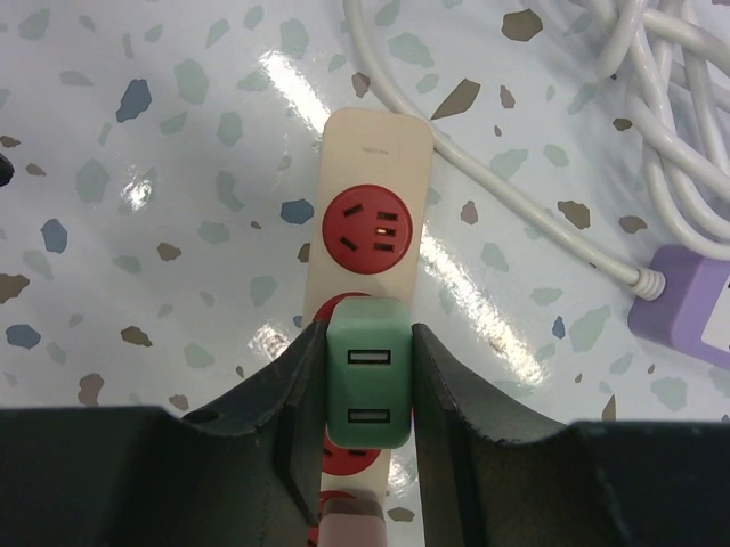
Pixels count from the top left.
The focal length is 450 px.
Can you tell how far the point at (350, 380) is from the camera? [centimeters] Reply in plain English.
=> The point at (350, 380) has a depth from the camera of 13.0 cm.
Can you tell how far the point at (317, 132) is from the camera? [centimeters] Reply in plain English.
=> The point at (317, 132) has a depth from the camera of 20.7 cm.
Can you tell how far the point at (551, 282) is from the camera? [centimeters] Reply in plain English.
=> The point at (551, 282) has a depth from the camera of 22.0 cm.
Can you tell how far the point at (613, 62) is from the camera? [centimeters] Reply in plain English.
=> The point at (613, 62) has a depth from the camera of 17.4 cm.
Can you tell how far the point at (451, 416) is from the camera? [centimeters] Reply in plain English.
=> The point at (451, 416) has a depth from the camera of 7.5 cm.
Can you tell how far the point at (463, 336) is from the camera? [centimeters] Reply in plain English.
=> The point at (463, 336) has a depth from the camera of 22.2 cm.
